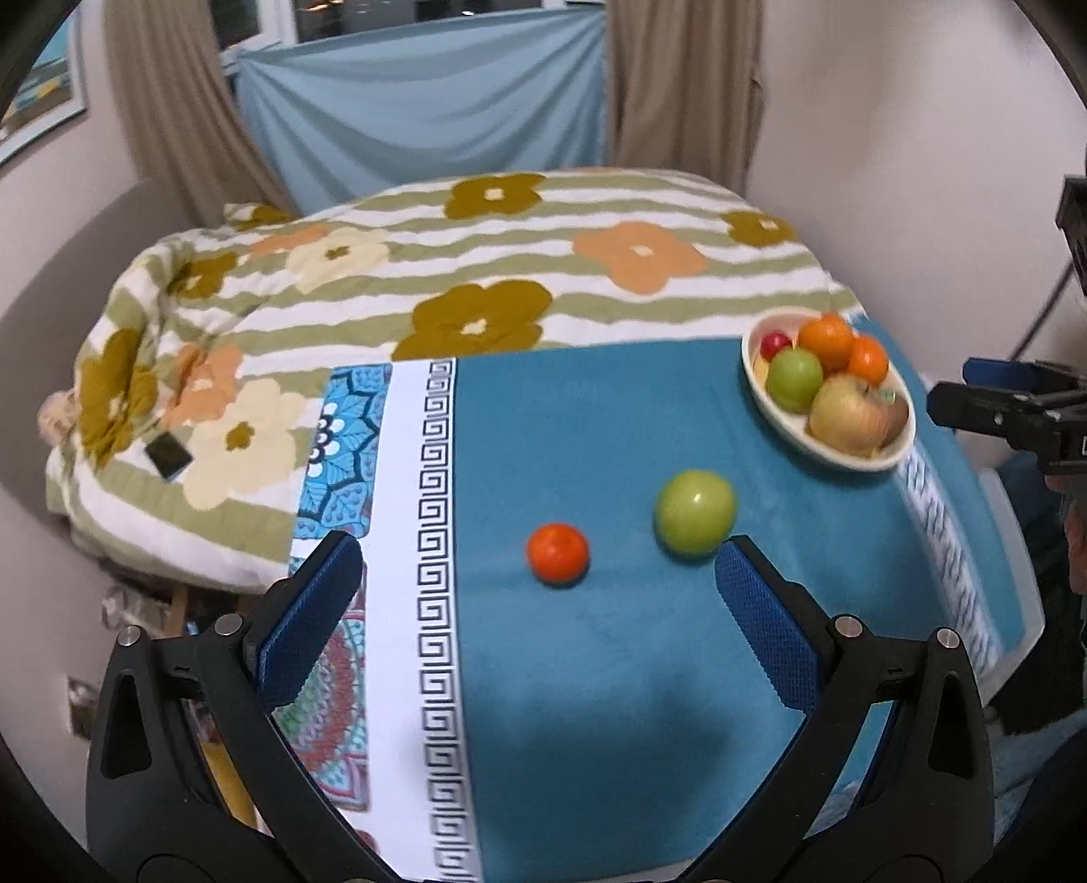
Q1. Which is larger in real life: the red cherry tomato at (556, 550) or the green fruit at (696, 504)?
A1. The green fruit.

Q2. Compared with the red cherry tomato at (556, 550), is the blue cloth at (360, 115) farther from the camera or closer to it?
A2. Farther.

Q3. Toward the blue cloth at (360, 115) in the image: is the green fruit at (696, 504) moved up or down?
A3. Up.

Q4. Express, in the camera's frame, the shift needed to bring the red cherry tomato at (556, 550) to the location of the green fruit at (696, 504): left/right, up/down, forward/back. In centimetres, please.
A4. 8.6 cm right, 2.7 cm up, 0.2 cm back.

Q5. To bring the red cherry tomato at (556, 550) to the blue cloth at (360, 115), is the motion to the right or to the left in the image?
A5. Left.

